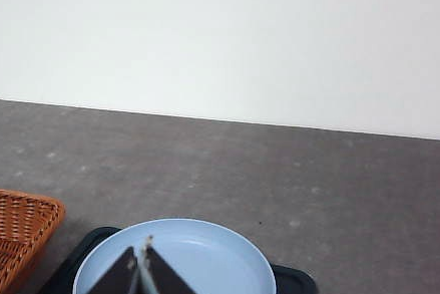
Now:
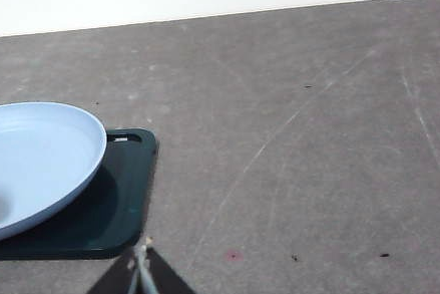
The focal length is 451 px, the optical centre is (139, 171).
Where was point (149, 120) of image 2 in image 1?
[310, 259]
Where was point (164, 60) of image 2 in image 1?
[327, 184]
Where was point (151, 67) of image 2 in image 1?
[314, 190]
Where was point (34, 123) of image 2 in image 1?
[208, 242]
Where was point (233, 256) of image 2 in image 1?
out of view
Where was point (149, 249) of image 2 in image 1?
on the gripper
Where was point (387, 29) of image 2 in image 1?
out of view
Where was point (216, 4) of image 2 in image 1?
[387, 124]
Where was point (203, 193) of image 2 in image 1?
out of view
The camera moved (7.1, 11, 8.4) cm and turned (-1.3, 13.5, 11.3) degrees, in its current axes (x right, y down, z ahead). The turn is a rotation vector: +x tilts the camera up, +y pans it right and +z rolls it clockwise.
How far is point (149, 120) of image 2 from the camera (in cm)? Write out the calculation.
In image 1: (310, 259)
Lens distortion: small
With the camera's turn undone = (310, 259) rotated by (1.3, -13.5, -11.3) degrees = (209, 221)
Disparity in y = 221 - 120 = 101 px
Pixels from centre = 221 - 171 = 50 px
Depth = (focal length × move down - pixels from centre × move ahead) / disparity = (451 × 11 - 50 × 8.4) / 101 = (4961 - 420) / 101 = 4541 / 101 = 45.0 cm
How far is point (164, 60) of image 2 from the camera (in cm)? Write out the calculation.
In image 1: (327, 184)
Lens distortion: small
With the camera's turn undone = (327, 184) rotated by (1.3, -13.5, -11.3) degrees = (210, 149)
Disparity in y = 149 - 60 = 89 px
Pixels from centre = 149 - 171 = -22 px
Depth = (focal length × move down - pixels from centre × move ahead) / disparity = (451 × 11 - (-22) × 8.4) / 89 = (4961 - (-184.8)) / 89 = 5145.8 / 89 = 57.8 cm
